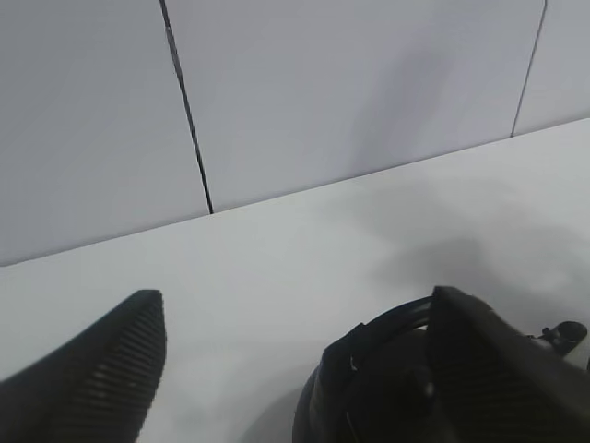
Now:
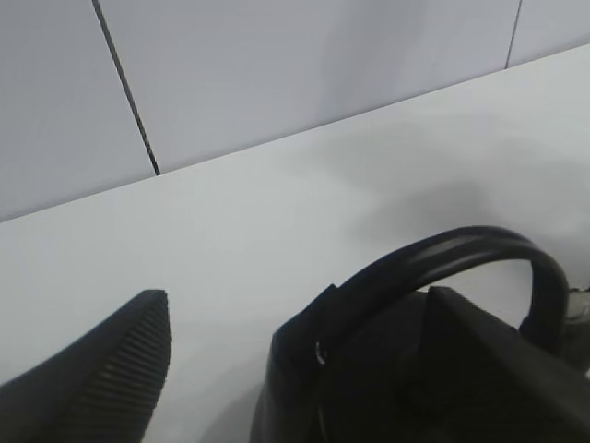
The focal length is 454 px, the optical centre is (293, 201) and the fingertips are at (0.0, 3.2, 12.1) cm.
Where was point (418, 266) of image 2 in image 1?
[418, 314]
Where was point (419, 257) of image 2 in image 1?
[418, 309]
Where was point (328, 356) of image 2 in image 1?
[358, 365]
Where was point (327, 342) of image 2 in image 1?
[358, 357]
